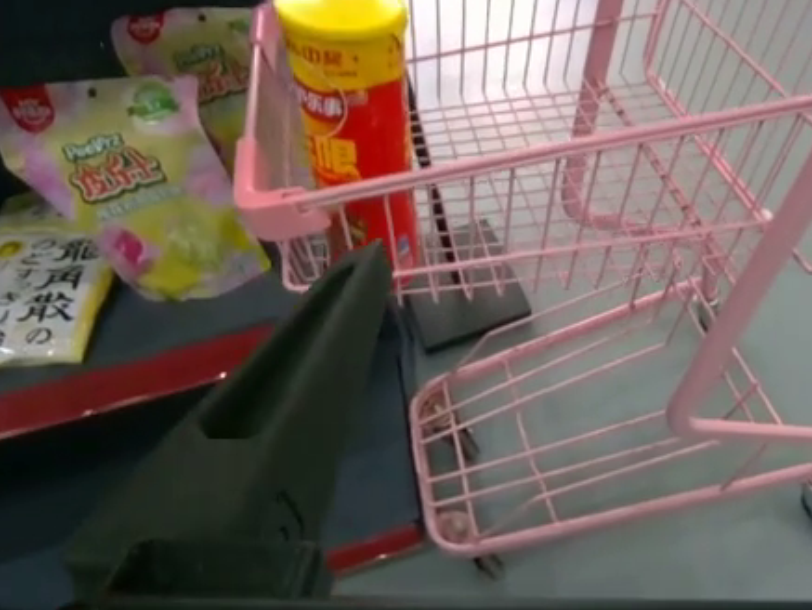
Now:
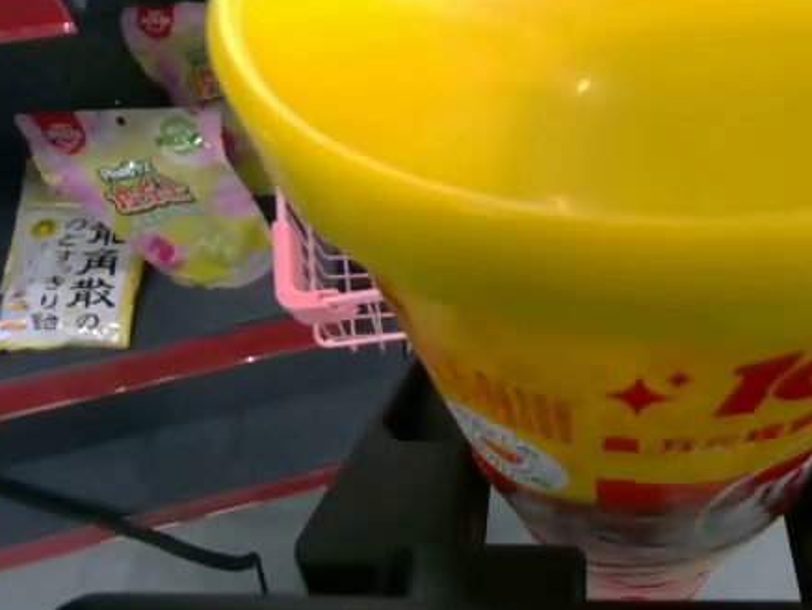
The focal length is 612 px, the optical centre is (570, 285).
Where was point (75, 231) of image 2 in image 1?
[41, 251]
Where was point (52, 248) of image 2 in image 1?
[14, 266]
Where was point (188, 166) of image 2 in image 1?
[160, 137]
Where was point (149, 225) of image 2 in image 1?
[116, 217]
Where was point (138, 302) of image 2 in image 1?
[100, 319]
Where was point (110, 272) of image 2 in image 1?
[72, 286]
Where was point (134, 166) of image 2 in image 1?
[102, 140]
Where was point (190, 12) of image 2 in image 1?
[180, 17]
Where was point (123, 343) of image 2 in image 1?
[76, 358]
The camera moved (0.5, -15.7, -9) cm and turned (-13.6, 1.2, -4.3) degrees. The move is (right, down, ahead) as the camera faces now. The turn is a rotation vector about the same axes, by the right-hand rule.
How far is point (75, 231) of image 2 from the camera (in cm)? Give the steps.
In image 1: (41, 251)
Lens distortion: small
Without the rotation = (41, 251) rotated by (13.6, -1.2, 4.3) degrees = (0, 54)
Disparity in y = 54 - 231 = -177 px
Pixels from centre = 54 - 285 = -231 px
Depth = (focal length · move down - pixels from centre · move ahead) / disparity = (612 · (-15.7) - (-231) · (-9)) / (-177) = (-9608.4 - 2079) / (-177) = -11687.4 / (-177) = 66.0 cm
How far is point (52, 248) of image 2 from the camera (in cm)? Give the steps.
In image 1: (14, 266)
Lens distortion: small
Without the rotation = (14, 266) rotated by (13.6, -1.2, 4.3) degrees = (-27, 69)
Disparity in y = 69 - 248 = -179 px
Pixels from centre = 69 - 285 = -216 px
Depth = (focal length · move down - pixels from centre · move ahead) / disparity = (612 · (-15.7) - (-216) · (-9)) / (-179) = (-9608.4 - 1944) / (-179) = -11552.4 / (-179) = 64.5 cm
